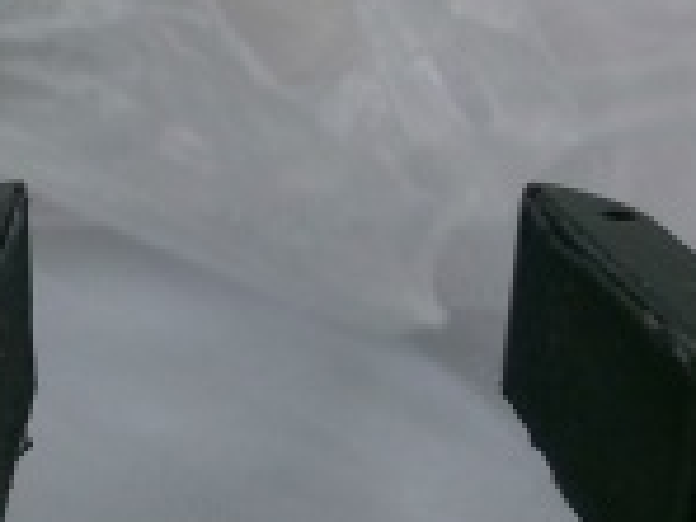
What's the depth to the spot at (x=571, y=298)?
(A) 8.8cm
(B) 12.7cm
(A) 8.8cm
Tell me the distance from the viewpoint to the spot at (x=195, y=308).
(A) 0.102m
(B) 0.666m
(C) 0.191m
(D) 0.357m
(C) 0.191m
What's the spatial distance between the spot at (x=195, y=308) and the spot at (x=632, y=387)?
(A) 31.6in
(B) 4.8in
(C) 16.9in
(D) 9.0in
(B) 4.8in
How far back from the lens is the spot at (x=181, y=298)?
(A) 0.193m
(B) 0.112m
(A) 0.193m
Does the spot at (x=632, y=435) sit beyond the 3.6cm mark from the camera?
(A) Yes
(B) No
(A) Yes
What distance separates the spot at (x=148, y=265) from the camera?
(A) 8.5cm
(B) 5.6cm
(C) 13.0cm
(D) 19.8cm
(D) 19.8cm
